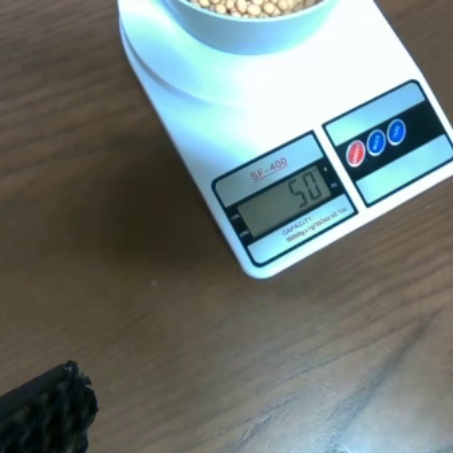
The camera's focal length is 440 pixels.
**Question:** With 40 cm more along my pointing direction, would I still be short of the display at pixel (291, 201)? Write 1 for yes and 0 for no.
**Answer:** 0

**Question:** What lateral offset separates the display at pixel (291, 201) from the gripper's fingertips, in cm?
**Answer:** 0.6 to the right

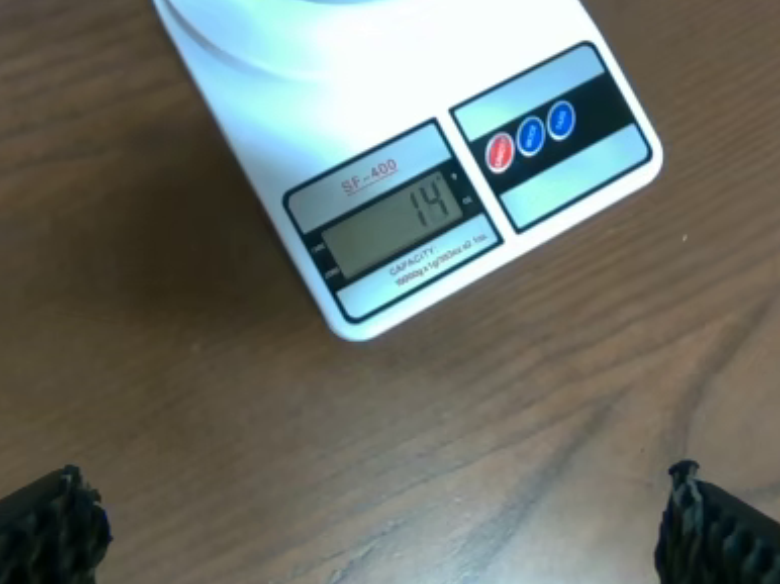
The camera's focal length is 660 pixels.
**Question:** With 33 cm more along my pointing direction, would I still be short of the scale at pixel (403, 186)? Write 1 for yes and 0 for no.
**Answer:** 0

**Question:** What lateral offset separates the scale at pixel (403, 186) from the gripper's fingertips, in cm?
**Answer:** 0.6 to the right

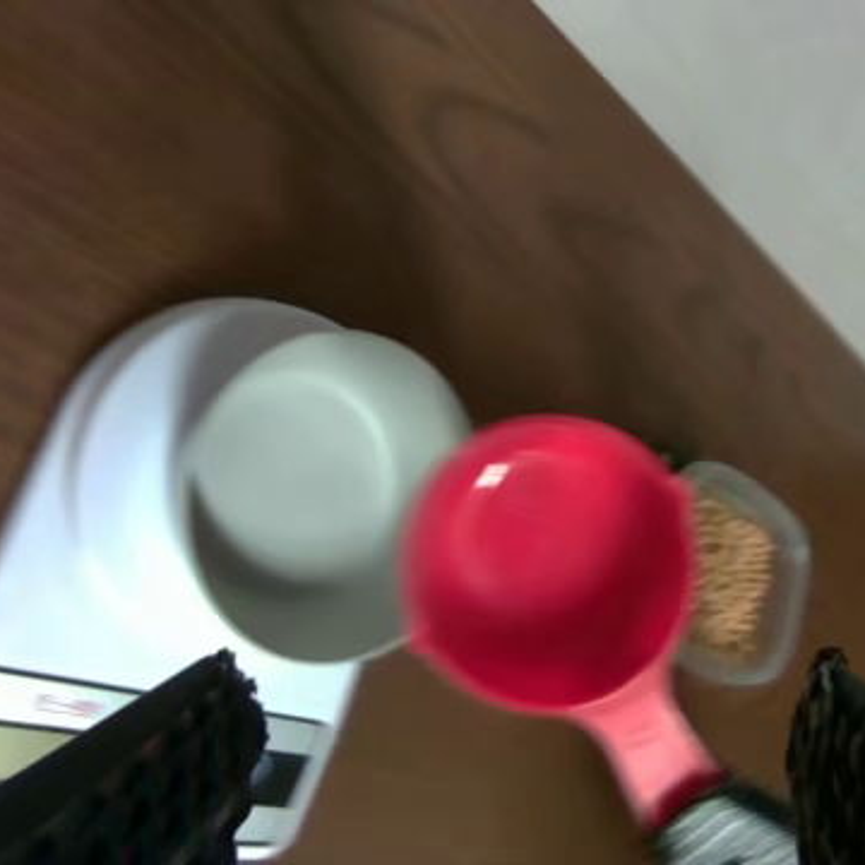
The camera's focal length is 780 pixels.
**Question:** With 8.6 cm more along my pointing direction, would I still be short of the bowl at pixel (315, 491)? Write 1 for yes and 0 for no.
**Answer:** 1

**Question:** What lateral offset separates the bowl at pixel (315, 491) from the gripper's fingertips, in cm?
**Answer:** 8.8 to the left

